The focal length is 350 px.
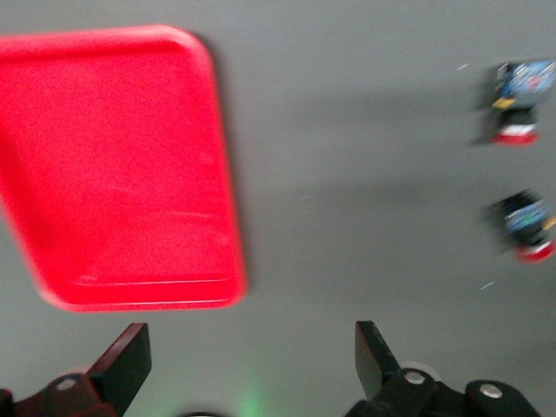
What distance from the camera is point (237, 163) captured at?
1.303 ft

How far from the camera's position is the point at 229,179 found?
16.00 inches

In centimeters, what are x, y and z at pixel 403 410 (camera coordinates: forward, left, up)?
(8.7, -3.2, -5.1)

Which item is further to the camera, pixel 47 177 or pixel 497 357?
pixel 497 357

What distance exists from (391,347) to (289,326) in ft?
0.52

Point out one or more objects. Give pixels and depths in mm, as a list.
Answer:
- red tray (110,163): 401 mm

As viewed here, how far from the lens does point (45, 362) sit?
56.3 centimetres

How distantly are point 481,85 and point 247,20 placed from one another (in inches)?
9.48

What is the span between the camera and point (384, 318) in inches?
19.53

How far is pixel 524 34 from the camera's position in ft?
1.09

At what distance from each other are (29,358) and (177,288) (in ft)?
1.01

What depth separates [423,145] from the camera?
0.38 metres

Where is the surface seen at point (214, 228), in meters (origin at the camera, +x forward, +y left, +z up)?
(0.434, 0.078, -0.025)

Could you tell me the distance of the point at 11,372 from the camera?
1.891ft

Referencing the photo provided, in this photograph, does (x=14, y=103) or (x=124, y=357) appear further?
(x=14, y=103)

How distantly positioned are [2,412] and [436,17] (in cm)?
39.8

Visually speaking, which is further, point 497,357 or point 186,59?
point 497,357

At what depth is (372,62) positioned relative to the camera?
347 mm
